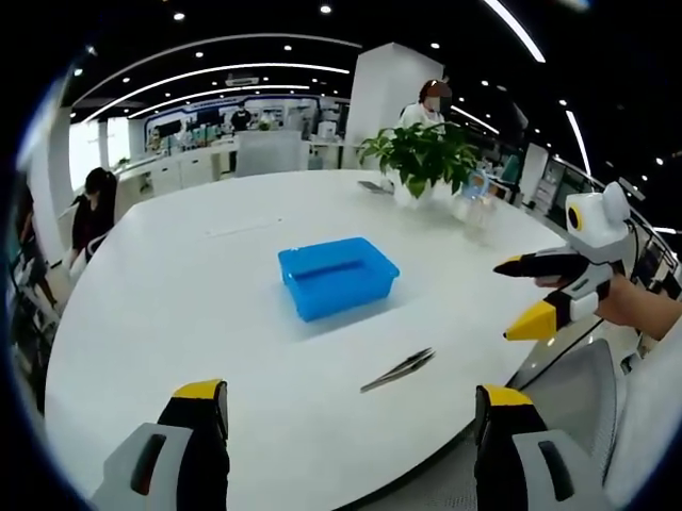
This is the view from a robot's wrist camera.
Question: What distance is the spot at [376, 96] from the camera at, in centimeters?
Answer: 236.0 centimeters

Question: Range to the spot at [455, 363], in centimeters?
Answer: 28.8 centimeters

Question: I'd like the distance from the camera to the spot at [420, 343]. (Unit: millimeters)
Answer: 314 millimeters

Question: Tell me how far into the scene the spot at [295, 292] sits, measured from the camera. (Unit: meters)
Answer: 0.302 meters

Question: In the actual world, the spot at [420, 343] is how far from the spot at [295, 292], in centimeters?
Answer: 19.6 centimeters

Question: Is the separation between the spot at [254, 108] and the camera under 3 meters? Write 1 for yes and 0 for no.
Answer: 0

